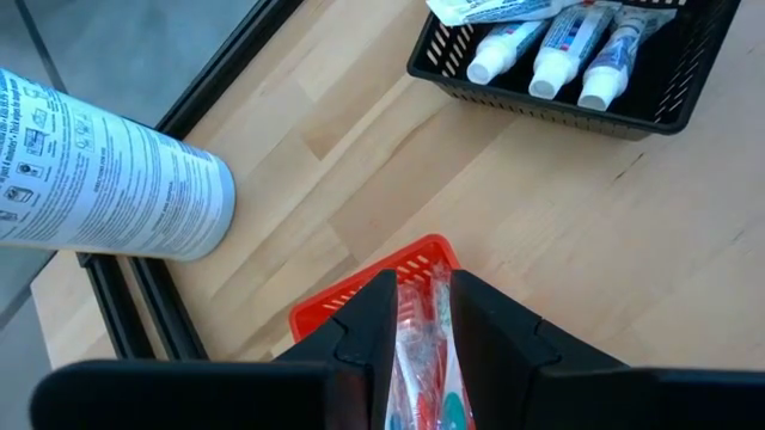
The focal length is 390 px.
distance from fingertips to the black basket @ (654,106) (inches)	8.3
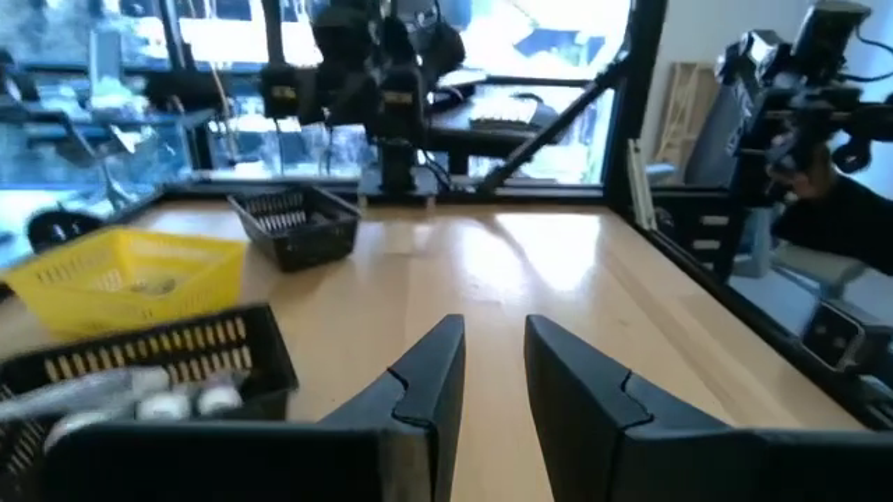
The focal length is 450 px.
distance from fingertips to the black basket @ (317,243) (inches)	16.5
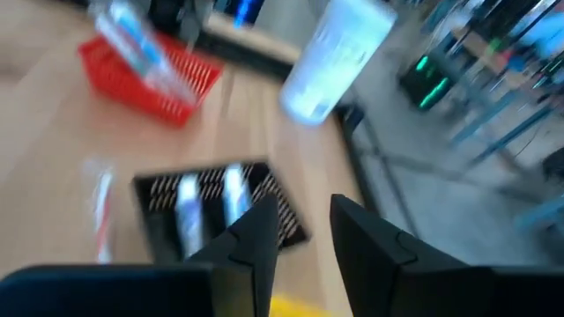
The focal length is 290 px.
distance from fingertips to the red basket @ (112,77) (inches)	13.3
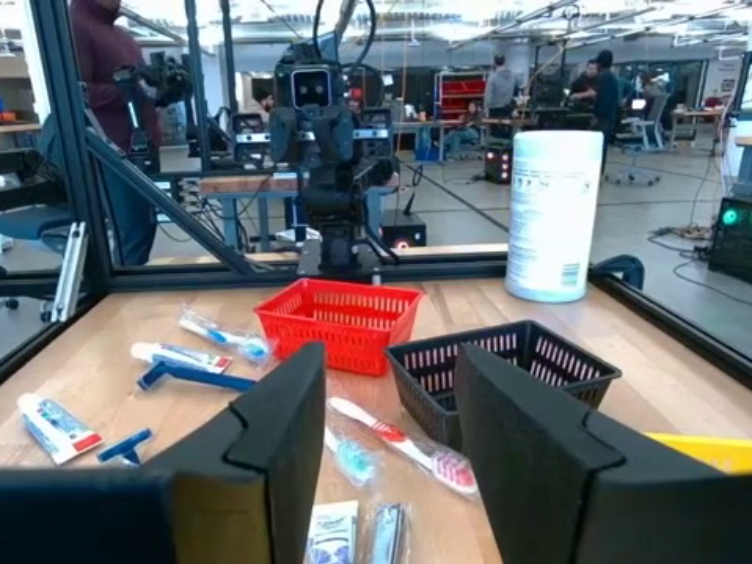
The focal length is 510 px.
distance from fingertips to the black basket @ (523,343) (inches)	15.8
